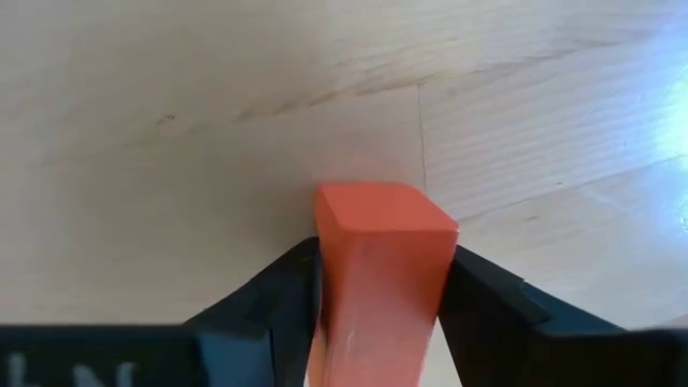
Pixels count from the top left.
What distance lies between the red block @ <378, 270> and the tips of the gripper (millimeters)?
28 mm.
